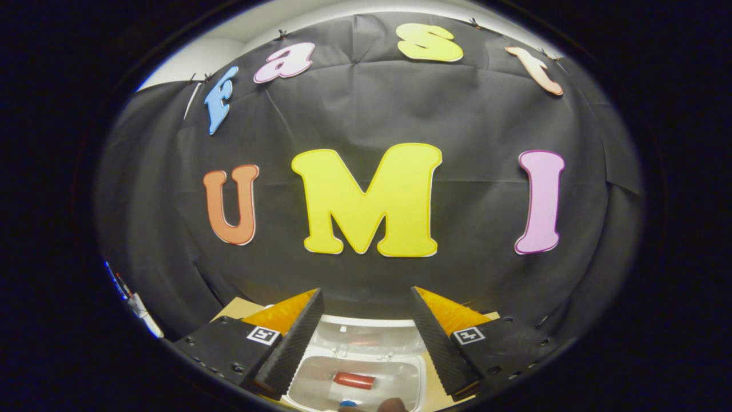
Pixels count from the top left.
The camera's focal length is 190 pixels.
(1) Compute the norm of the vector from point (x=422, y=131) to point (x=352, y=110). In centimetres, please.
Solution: The distance is about 16.7 cm.
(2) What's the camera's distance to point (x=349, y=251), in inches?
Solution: Somewhere near 16.9 in.
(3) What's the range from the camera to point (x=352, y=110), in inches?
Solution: Around 14.1 in.
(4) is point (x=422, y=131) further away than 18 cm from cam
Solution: yep
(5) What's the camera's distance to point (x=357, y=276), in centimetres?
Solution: It's about 44.3 cm away.
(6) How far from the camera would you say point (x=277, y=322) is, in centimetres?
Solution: Around 8.1 cm.
